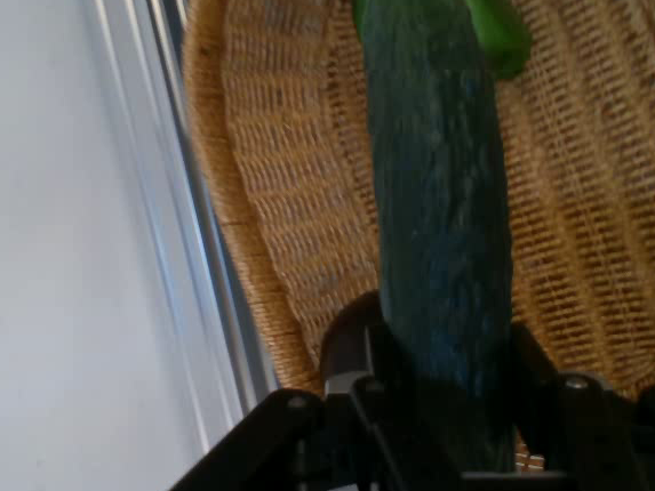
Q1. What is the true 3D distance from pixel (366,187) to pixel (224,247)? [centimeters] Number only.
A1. 12.1

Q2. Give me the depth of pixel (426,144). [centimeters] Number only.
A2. 15.1

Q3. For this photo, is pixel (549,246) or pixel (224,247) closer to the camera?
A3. pixel (549,246)

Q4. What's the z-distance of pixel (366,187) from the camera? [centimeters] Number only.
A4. 41.0

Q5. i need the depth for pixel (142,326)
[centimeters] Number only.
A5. 54.1

